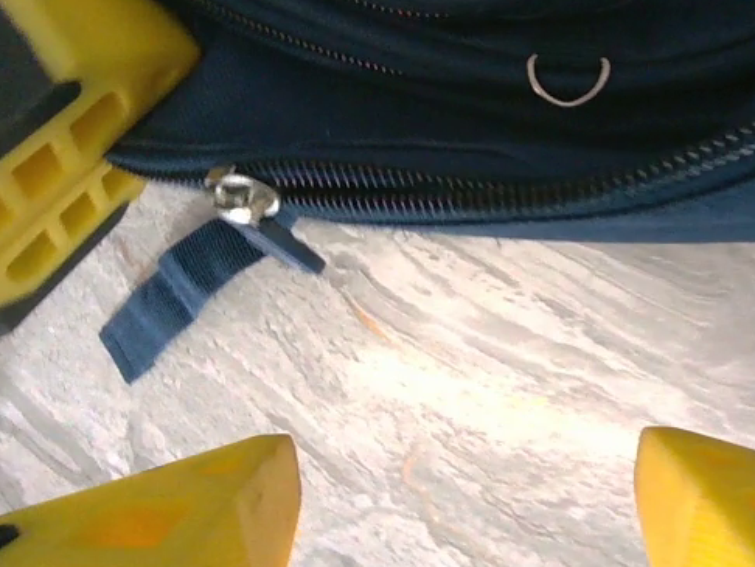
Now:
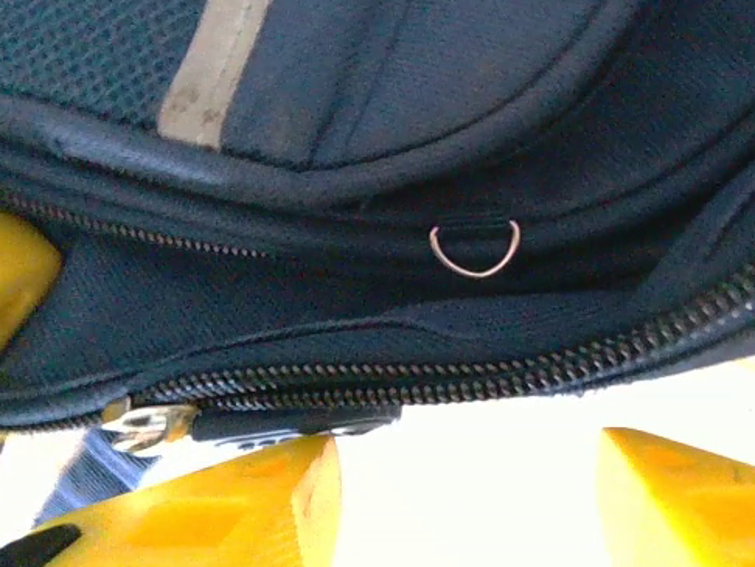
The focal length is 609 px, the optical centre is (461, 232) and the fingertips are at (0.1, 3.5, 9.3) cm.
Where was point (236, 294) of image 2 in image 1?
[347, 106]
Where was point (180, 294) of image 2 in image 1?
[298, 97]
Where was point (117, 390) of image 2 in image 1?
[229, 159]
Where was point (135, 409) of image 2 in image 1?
[236, 175]
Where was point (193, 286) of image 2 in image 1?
[310, 92]
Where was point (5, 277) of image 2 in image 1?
[155, 49]
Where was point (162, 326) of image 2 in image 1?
[277, 118]
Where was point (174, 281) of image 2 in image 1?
[294, 85]
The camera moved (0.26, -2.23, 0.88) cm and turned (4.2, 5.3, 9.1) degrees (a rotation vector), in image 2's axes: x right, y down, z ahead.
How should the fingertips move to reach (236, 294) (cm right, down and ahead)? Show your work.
Match in image 1: (347, 106)
Lens distortion: small
Without the rotation = (347, 106) rotated by (-4.2, -5.3, -9.1) degrees = (274, 174)
Shift in y = 174 - 294 = -120 px
Pixels from centre = 174 - 232 = -58 px
Depth = (focal length × move down - pixels from centre × move ahead) / shift = (609 × (-2.23) - (-58) × 0.88) / (-120) = (-1358.07 - (-51.04)) / (-120) = -1307.03 / (-120) = 10.9 cm
Right of the camera = (x - centre x) × depth / focal length = (236 - 461) × 10.9 / 609 = -4.0 cm
Down from the camera = (y - centre y) × depth / focal length = (294 - 232) × 10.9 / 609 = 1.1 cm
From the fingertips = (right, down, depth) - fingertips = (-4.0, 1.1, 10.9) - (0.1, 3.5, 9.3) = (-4.1, -2.4, 1.6) cm
Between the fingers? no
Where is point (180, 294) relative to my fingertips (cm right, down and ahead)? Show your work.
Match in image 1: (298, 97)
Lens distortion: small
Without the rotation = (298, 97) rotated by (-4.2, -5.3, -9.1) degrees = (222, 172)
Shift in y = 172 - 294 = -122 px
Pixels from centre = 172 - 232 = -60 px
Depth = (focal length × move down - pixels from centre × move ahead) / shift = (609 × (-2.23) - (-60) × 0.88) / (-122) = (-1358.07 - (-52.8)) / (-122) = -1305.27 / (-122) = 10.7 cm
Right of the camera = (x - centre x) × depth / focal length = (180 - 461) × 10.7 / 609 = -4.9 cm
Down from the camera = (y - centre y) × depth / focal length = (294 - 232) × 10.7 / 609 = 1.1 cm
From the fingertips = (right, down, depth) - fingertips = (-4.9, 1.1, 10.7) - (0.1, 3.5, 9.3) = (-5.0, -2.4, 1.4) cm
Between the fingers? no
